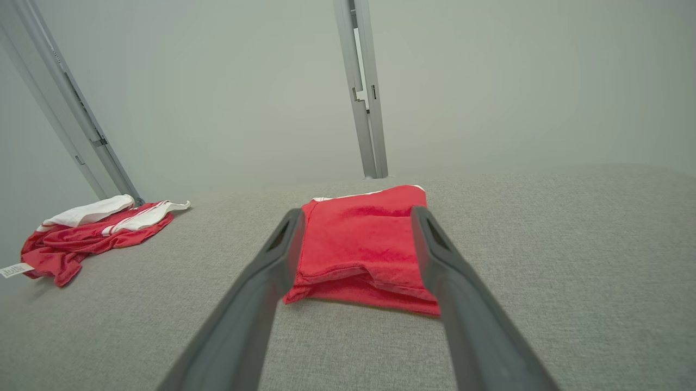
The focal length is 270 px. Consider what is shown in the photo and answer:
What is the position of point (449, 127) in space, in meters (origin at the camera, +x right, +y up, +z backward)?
(0.267, 0.176, -0.712)

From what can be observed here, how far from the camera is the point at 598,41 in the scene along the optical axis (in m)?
0.553

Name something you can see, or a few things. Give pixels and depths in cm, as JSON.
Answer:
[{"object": "neat rectangle", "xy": [358, 244], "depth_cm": 26.2}]

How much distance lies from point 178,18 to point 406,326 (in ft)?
3.170

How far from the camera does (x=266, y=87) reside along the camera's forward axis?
784 mm

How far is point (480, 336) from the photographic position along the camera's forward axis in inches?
2.39

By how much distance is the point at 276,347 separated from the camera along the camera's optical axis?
0.765ft

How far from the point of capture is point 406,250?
24.8 cm

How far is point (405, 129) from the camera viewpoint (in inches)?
29.19

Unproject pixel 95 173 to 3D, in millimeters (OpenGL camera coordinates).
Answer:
(-979, 81, -1010)

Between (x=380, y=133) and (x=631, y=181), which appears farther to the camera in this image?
(x=380, y=133)

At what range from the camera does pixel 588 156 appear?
66.4cm

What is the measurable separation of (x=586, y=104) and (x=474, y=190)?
478 mm

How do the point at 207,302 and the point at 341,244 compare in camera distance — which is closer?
the point at 341,244

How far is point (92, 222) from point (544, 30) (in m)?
0.987

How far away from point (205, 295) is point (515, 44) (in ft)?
2.492

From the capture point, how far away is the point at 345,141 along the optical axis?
80.8 centimetres

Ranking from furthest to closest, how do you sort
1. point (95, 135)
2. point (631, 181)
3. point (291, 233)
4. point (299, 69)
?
1. point (95, 135)
2. point (299, 69)
3. point (631, 181)
4. point (291, 233)
